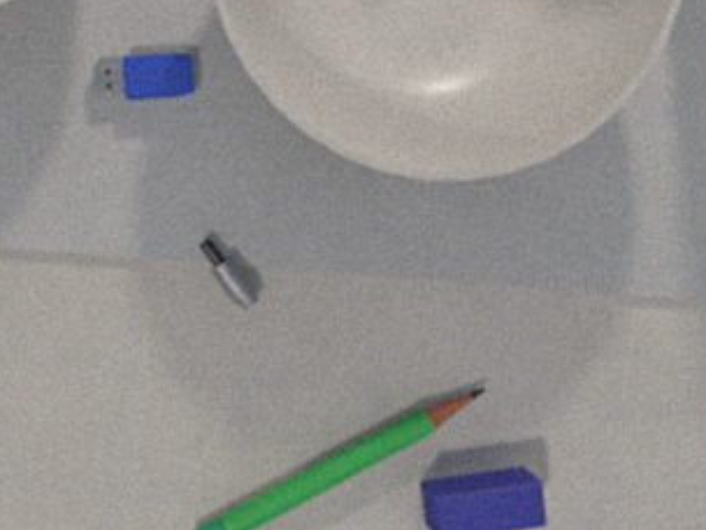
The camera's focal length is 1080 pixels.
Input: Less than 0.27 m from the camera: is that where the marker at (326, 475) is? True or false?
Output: false
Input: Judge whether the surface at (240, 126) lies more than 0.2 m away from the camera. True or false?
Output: true
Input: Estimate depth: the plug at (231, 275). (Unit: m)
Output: 0.425 m
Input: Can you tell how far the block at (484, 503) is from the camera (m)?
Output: 0.432 m
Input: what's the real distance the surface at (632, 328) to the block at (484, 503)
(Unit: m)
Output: 0.099 m
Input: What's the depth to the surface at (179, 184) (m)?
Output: 0.430 m
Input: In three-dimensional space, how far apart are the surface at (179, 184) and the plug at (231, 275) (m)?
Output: 0.043 m
